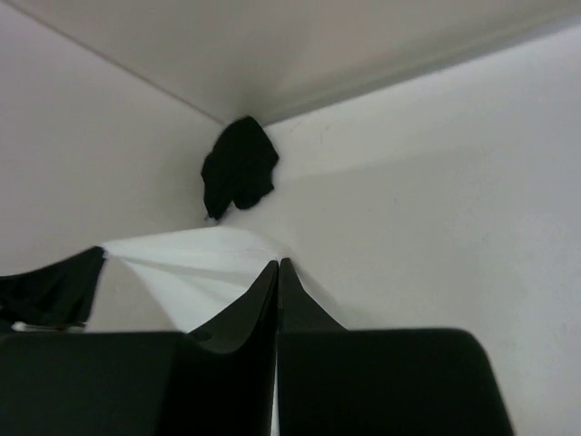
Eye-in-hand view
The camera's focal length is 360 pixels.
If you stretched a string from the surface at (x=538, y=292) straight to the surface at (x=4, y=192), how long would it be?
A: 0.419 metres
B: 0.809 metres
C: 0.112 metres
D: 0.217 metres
B
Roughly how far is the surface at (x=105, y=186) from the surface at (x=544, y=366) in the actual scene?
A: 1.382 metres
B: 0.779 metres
B
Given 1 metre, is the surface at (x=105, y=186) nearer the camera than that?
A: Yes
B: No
A
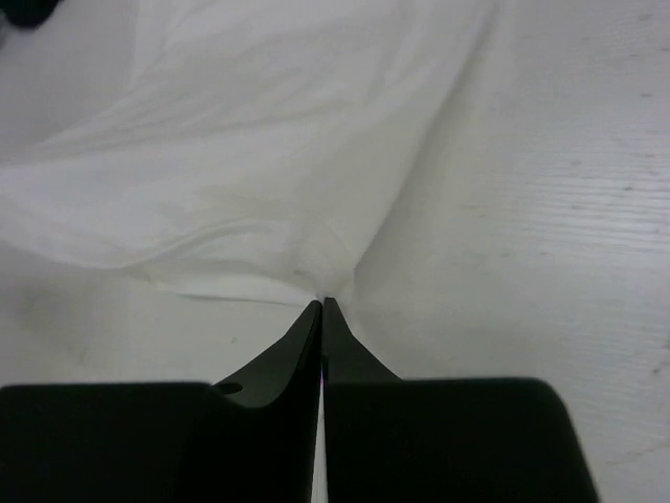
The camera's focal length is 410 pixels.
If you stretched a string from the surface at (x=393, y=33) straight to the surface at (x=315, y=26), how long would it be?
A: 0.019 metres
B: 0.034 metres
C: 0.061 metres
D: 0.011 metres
C
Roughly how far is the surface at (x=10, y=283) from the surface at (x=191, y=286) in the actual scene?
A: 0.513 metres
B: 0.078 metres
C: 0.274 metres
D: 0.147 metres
C
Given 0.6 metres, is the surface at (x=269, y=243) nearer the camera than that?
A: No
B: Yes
B
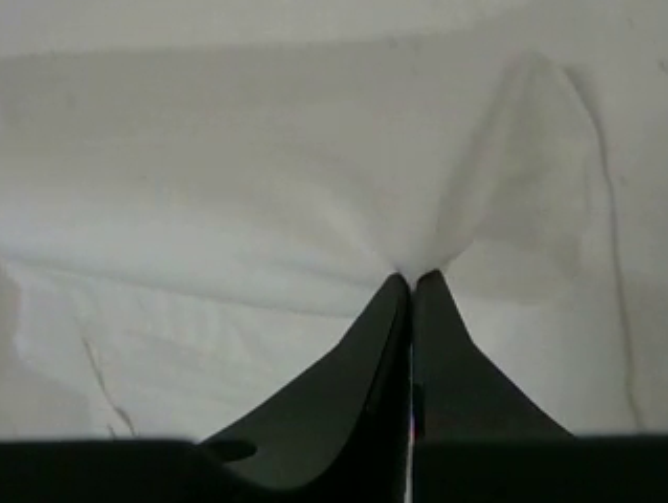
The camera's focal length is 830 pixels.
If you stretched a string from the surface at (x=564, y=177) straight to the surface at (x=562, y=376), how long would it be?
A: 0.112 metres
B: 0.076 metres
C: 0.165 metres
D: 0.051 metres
D
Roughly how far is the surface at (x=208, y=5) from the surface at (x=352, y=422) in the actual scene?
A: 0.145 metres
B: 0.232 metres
B
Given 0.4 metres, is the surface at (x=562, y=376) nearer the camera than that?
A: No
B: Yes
B
